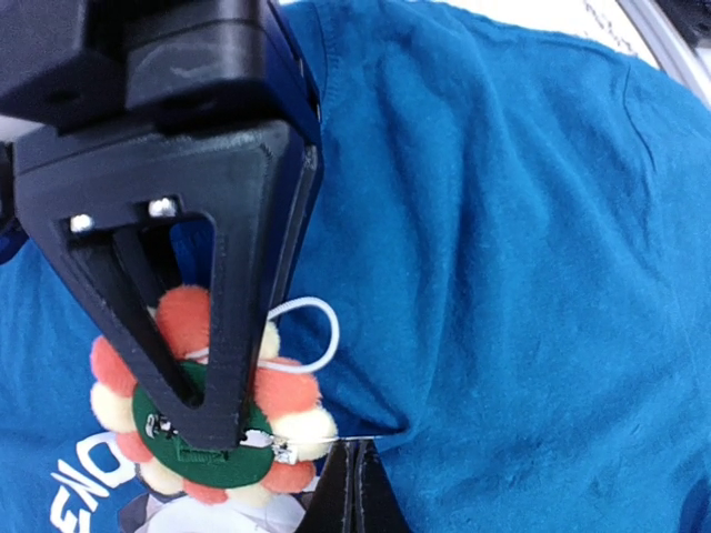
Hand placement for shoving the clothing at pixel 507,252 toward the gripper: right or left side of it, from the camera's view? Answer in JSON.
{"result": "right"}
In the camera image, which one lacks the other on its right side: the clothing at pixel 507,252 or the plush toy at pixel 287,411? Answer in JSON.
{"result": "the clothing"}
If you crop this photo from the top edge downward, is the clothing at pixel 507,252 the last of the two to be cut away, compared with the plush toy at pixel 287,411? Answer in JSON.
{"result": "no"}
